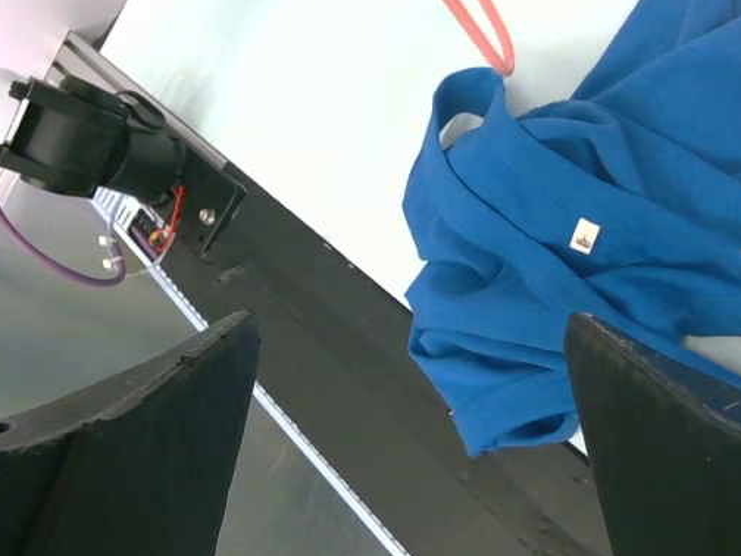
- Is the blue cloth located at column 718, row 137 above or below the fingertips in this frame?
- Above.
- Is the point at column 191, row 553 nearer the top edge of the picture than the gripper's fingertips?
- No.
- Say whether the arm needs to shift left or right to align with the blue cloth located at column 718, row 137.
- Right.
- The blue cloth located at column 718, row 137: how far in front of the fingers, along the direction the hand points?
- Around 6.0 inches.
